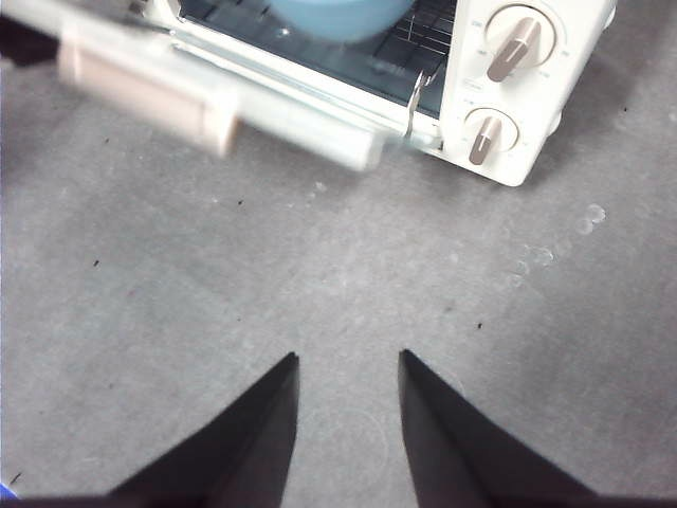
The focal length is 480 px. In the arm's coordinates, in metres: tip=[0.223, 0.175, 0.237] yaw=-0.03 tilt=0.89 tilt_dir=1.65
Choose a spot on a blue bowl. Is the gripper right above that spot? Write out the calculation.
Blue bowl: at (339, 16)
Spot straight below the gripper: (387, 459)
Error right in the image: about -0.015 m
Error up in the image: about 0.227 m
Image right, in the arm's axes = (cos(yaw), sin(yaw)) = (cos(-0.03), sin(-0.03)) = (1.000, -0.030)
Image up, in the arm's axes = (-sin(yaw), cos(yaw)) = (0.030, 1.000)
Move = error right * image right + error up * image up = -0.015 * (1.000, -0.030) + 0.227 * (0.030, 1.000) = (-0.008, 0.227) m
New position = tip + move = (0.223, 0.175) + (-0.008, 0.227) = (0.215, 0.402) m
Length of the move = sqrt((-0.008)^2 + 0.227^2) = 0.227 m
Lined up (within 0.02 m)? 0.227 >= 0.02, so no
